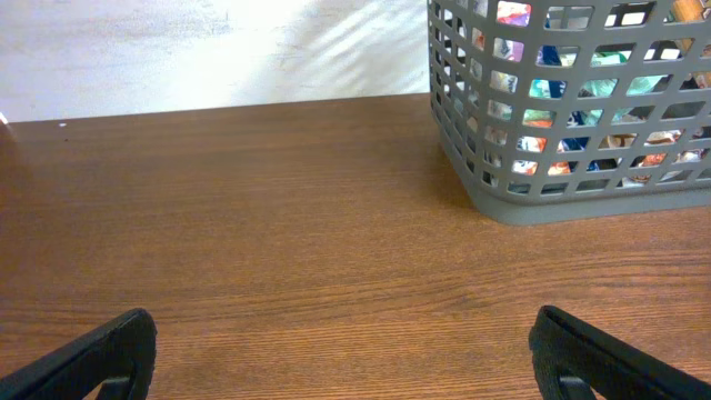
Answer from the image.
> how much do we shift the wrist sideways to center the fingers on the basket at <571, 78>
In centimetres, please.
Right by 14.2 centimeters
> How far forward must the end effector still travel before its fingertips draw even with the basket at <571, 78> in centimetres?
17.7 centimeters
